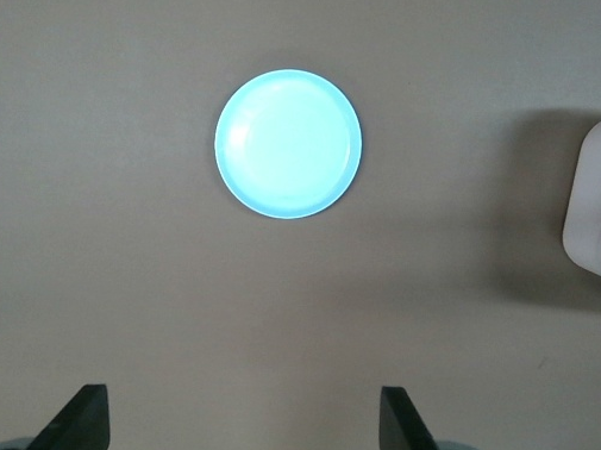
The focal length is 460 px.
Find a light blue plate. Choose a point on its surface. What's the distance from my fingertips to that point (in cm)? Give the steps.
Where the fingertips would meet: at (243, 412), depth ≈ 16.4 cm
Light blue plate: at (288, 132), depth ≈ 59.2 cm
Ahead = object depth - fingertip depth = 59.2 - 16.4 = 42.8 cm
Right of the fingertips ≈ 3.1 cm
Down from the fingertips ≈ -19.8 cm
Straight-line distance = √(ahead² + right² + down²) = √(42.8² + 3.1² + (-19.8)²) = 47.3 cm
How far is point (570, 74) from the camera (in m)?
0.573
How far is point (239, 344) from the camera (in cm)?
64.6
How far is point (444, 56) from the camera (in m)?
0.575
